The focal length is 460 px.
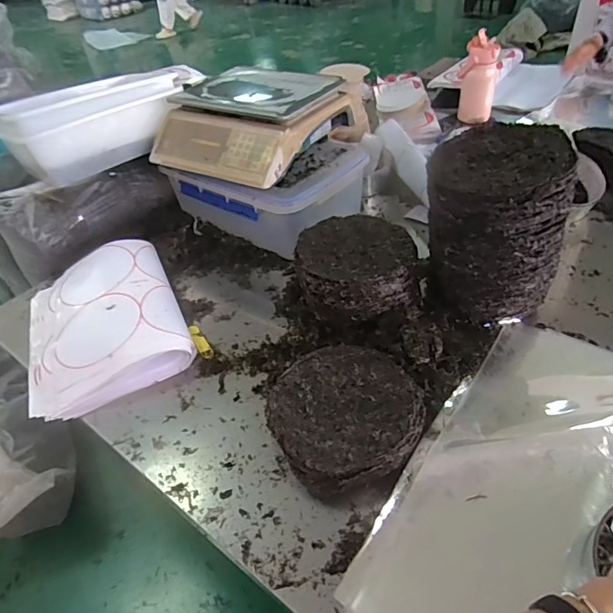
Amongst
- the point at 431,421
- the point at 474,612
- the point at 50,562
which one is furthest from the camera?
the point at 50,562

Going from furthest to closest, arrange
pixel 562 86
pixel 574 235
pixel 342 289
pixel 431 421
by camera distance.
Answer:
pixel 562 86
pixel 574 235
pixel 342 289
pixel 431 421

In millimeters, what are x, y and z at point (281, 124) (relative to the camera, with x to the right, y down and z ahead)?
(-46, -342, 881)

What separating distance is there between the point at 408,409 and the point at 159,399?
0.39 m

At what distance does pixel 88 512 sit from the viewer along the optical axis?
4.114 ft

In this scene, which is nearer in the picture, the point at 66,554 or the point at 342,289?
the point at 342,289

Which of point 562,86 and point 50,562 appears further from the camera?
point 562,86

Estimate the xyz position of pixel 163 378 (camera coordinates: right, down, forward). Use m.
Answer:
(-0.234, 0.118, 0.767)

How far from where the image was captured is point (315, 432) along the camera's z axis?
61.6cm

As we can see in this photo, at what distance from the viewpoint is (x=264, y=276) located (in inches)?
38.21

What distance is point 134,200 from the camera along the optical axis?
3.654ft

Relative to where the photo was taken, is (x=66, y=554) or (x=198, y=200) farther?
(x=66, y=554)

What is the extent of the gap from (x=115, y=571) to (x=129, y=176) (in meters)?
0.97

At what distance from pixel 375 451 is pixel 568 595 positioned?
9.63 inches

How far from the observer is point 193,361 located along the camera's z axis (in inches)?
31.24

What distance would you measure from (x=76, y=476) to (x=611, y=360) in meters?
1.30

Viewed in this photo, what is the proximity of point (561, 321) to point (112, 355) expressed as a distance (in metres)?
0.77

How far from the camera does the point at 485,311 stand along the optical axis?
0.78 metres

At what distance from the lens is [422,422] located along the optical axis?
0.63 metres

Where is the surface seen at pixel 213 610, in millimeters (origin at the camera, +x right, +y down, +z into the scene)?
(-217, 712, 1078)

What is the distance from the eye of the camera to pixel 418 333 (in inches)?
28.58

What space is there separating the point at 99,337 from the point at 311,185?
47.9 cm

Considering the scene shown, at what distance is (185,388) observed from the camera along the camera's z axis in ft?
2.47
